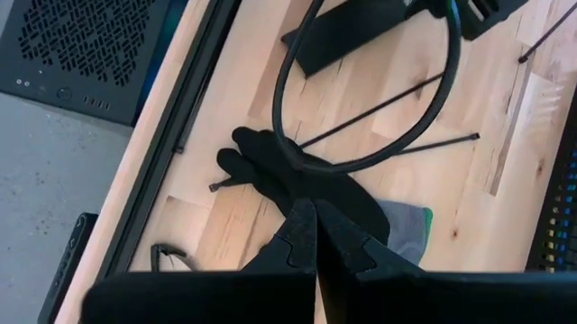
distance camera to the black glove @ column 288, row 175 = 298 mm.
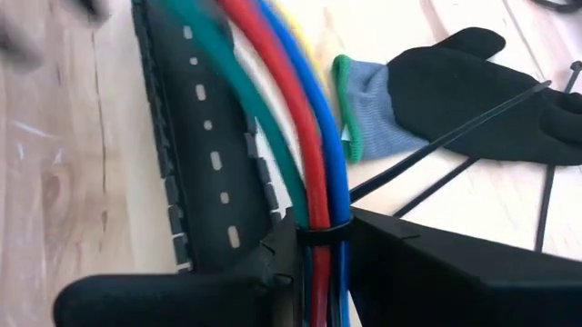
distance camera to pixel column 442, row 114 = 219 mm.
